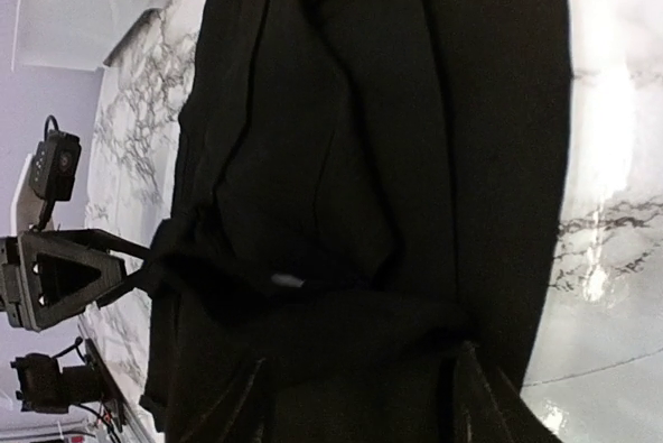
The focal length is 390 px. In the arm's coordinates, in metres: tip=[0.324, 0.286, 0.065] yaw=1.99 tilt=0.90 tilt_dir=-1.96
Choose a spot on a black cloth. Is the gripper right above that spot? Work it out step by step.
Black cloth: pixel (374, 119)
Spot straight below the gripper: (431, 342)
Error right in the picture ≈ -0.026 m
Error up in the picture ≈ 0.085 m
Picture right, in the arm's axes = (cos(yaw), sin(yaw)) = (cos(1.99), sin(1.99)) = (-0.407, 0.913)
Picture up, in the arm's axes = (-sin(yaw), cos(yaw)) = (-0.913, -0.407)
Move = error right · picture right + error up · picture up = -0.026 · (-0.407, 0.913) + 0.085 · (-0.913, -0.407) = (-0.067, -0.058) m
Goal = tip + move = (0.324, 0.286) + (-0.067, -0.058) = (0.257, 0.228) m
Distance to move = √((-0.067)² + (-0.058)²) = 0.089 m
Lined up (within 0.02 m)? 0.089 ≥ 0.02, so no
